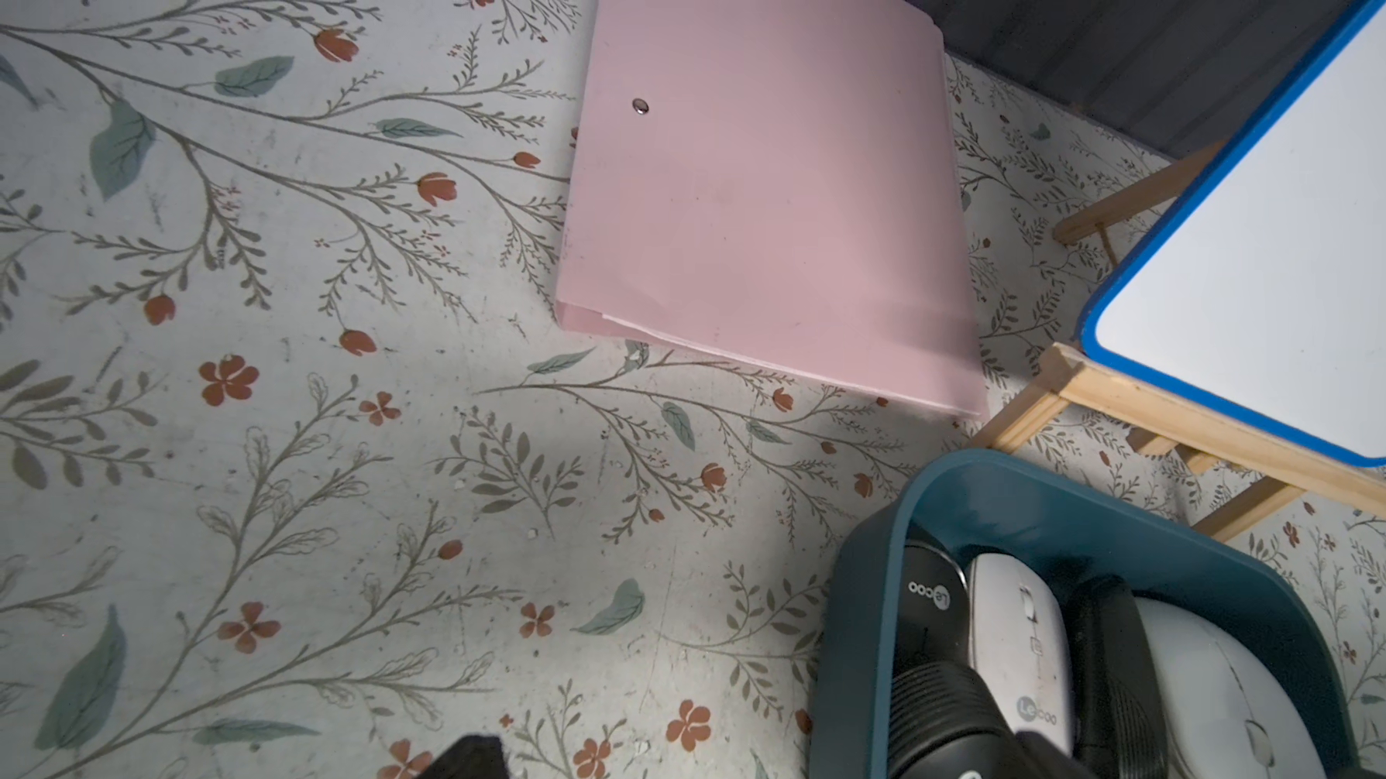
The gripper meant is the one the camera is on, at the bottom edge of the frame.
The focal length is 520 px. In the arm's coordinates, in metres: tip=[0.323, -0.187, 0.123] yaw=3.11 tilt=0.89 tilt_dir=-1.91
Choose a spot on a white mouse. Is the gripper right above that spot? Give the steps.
White mouse: at (1236, 730)
Spot straight below the gripper: (637, 716)
Gap right in the picture ≈ 0.225 m
Gap up in the picture ≈ -0.007 m
Picture right, in the arm's axes = (cos(yaw), sin(yaw)) = (cos(3.11), sin(3.11)) = (-1.000, 0.032)
Picture up, in the arm's axes = (-sin(yaw), cos(yaw)) = (-0.032, -1.000)
Move = gap right × picture right + gap up × picture up = 0.225 × (-1.000, 0.032) + (-0.007) × (-0.032, -1.000) = (-0.225, 0.014) m
Goal = tip + move = (0.323, -0.187) + (-0.225, 0.014) = (0.098, -0.173) m
Length of the move = √((-0.225)² + 0.014²) = 0.225 m
Lined up (within 0.02 m)? 0.225 ≥ 0.02, so no
